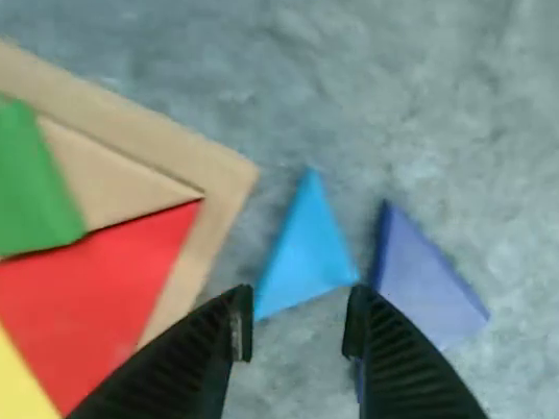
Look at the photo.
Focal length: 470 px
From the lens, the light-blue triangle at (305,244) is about 13.0 centimetres away.
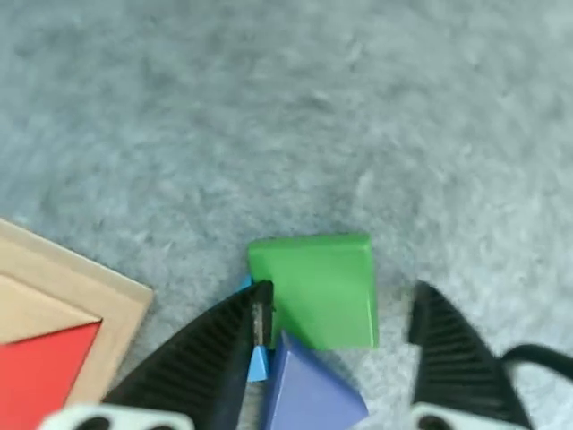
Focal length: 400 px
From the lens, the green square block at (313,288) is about 11.3 centimetres away.
